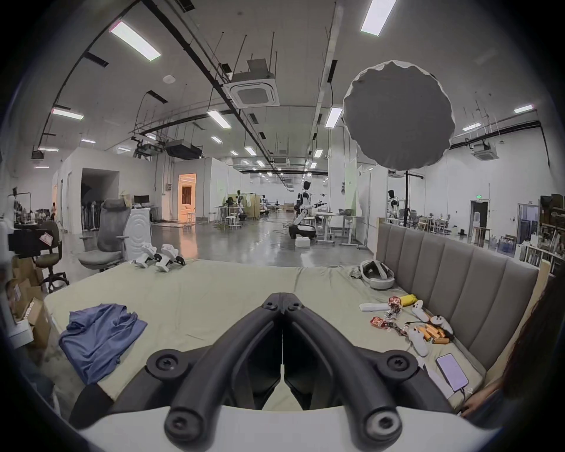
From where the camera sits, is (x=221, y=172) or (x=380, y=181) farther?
(x=221, y=172)

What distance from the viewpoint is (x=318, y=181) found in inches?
284.55

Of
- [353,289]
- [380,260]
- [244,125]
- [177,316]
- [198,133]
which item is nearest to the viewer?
[177,316]

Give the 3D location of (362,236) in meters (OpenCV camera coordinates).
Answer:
(1.912, 0.232, 3.709)

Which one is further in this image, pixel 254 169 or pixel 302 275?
pixel 254 169

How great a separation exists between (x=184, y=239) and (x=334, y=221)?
15.001 feet

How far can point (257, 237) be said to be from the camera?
14.780ft

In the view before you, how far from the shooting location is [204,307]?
63.7 centimetres

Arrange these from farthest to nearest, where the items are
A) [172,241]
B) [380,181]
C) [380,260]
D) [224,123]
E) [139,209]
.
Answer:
[224,123] > [172,241] > [380,181] > [139,209] > [380,260]

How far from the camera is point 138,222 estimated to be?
206.7cm

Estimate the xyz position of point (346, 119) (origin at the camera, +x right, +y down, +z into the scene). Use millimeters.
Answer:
(463, -776, 1005)

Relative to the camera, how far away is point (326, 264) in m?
2.651

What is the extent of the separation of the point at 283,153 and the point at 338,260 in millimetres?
6864

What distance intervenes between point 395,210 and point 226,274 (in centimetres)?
509.3

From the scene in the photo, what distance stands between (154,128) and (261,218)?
18.869 feet

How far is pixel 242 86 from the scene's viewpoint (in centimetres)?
244.1

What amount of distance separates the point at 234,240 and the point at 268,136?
6.263m

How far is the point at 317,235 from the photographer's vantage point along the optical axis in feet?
15.100

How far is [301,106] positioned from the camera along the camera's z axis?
18.517ft

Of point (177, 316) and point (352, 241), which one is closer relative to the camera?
point (177, 316)

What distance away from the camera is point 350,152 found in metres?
5.720

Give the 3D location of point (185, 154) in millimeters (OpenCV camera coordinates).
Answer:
(-4266, -3157, 6105)

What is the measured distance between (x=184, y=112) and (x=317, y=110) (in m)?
5.356
